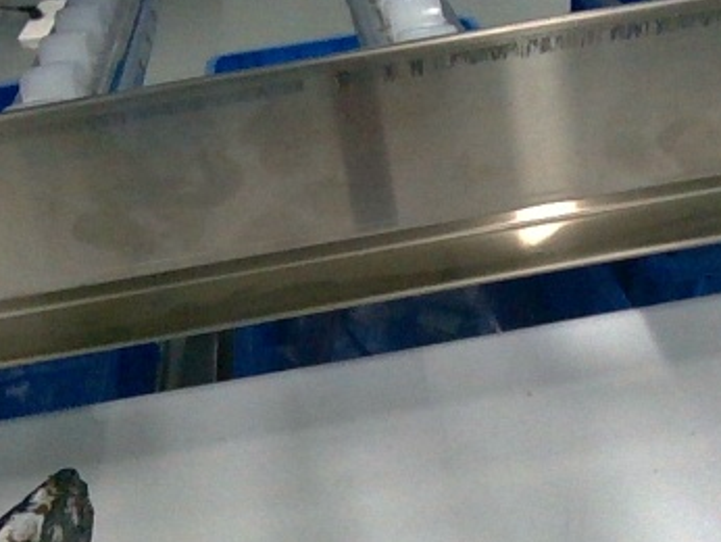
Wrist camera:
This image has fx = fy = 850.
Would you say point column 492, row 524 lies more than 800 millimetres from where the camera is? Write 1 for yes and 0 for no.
0
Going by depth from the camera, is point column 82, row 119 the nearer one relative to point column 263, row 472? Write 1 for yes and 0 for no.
1
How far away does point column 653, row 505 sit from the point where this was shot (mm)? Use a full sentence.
The depth of point column 653, row 505 is 330 millimetres.
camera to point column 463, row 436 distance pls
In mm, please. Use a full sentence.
The camera sees point column 463, row 436 at a depth of 361 millimetres.
